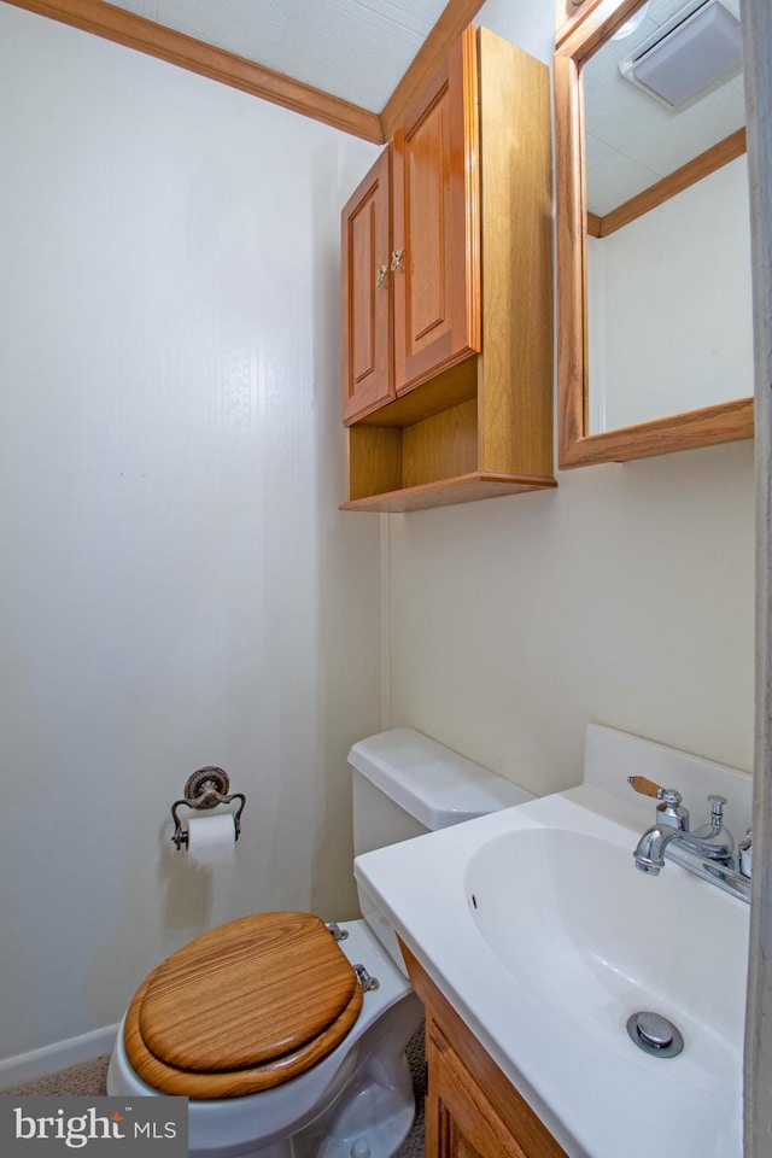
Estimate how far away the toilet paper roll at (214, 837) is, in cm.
130.4
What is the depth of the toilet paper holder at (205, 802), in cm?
136.7
